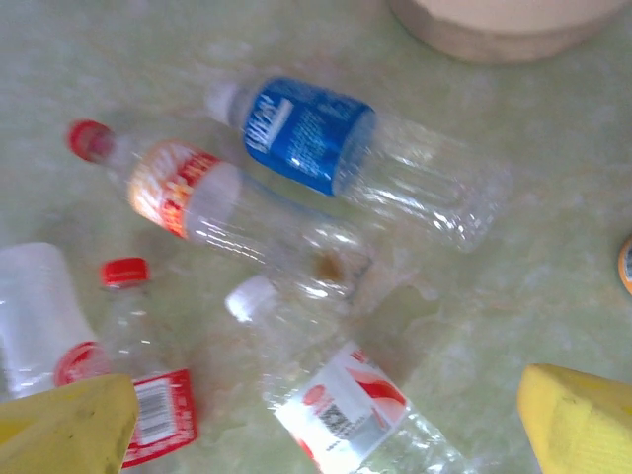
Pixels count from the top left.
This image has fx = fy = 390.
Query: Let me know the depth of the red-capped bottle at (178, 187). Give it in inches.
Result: 9.5 in.
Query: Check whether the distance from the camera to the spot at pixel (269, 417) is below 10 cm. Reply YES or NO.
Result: NO.
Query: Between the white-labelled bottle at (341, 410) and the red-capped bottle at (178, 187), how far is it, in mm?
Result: 165 mm.
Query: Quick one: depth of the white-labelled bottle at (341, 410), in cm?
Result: 20.7 cm.
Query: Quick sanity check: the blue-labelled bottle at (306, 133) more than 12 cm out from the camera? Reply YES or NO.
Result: YES.
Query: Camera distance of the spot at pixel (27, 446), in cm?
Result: 6.3 cm.
